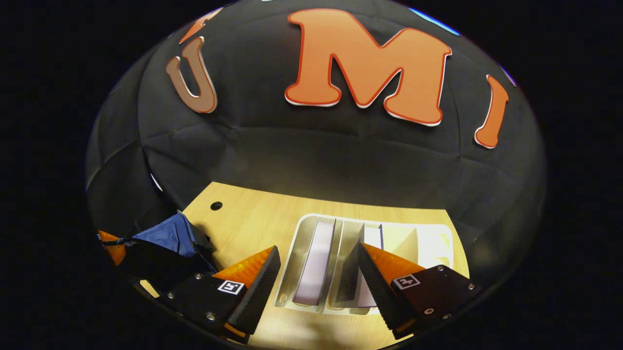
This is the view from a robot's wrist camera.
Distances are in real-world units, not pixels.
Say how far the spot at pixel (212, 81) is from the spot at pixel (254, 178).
Roughly 397 millimeters.
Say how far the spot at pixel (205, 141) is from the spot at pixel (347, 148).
Roughly 462 millimeters.
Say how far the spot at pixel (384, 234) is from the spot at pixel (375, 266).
Roughly 222 millimeters.
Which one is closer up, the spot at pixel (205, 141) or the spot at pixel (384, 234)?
Closer: the spot at pixel (384, 234)
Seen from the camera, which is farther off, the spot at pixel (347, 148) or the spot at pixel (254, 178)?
That would be the spot at pixel (254, 178).
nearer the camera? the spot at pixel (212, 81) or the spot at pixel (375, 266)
The spot at pixel (375, 266) sits closer.
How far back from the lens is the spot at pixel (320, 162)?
Looks like 418 millimeters.
